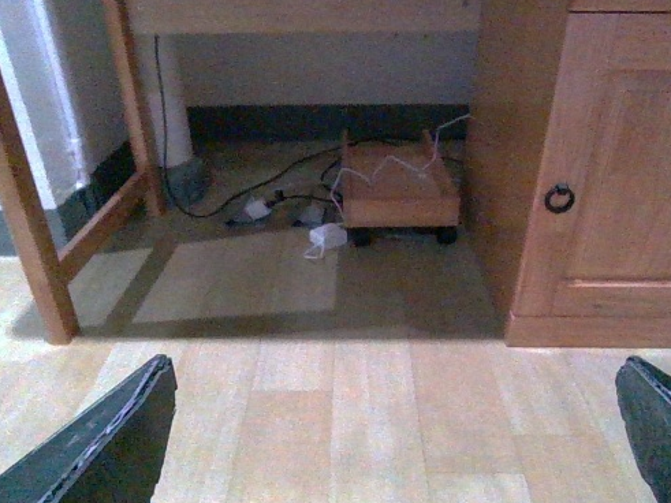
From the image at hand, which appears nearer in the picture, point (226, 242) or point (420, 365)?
point (420, 365)

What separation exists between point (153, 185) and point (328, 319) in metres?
0.61

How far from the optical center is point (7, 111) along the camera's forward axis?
2.523ft

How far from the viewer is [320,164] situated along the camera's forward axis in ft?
5.32

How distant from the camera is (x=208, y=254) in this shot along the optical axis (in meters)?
1.19

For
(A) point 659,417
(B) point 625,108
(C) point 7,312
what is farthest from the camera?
(C) point 7,312

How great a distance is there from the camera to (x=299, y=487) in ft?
2.28

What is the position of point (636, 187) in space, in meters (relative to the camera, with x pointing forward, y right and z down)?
(0.770, 0.433, -0.092)

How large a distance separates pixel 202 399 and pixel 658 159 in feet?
2.45

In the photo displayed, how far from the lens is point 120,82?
121.5 centimetres

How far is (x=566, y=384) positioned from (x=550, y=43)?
0.51 m

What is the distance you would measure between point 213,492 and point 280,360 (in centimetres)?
25.2

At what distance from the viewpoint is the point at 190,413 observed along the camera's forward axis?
2.627ft

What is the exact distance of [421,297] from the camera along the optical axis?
3.440ft

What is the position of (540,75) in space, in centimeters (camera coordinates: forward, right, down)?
(77.1, 29.4, -25.1)

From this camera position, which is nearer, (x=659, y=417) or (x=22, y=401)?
(x=659, y=417)

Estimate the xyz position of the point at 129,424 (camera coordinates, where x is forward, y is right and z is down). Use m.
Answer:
(0.082, -0.031, 0.026)

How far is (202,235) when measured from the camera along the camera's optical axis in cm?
126.1

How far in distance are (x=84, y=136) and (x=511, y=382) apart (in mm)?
1009

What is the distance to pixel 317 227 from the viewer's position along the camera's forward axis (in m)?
1.26

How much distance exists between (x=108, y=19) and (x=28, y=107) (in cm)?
25.2

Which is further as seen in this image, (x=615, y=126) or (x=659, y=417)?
(x=615, y=126)

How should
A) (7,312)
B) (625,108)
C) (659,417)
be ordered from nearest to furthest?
(659,417)
(625,108)
(7,312)
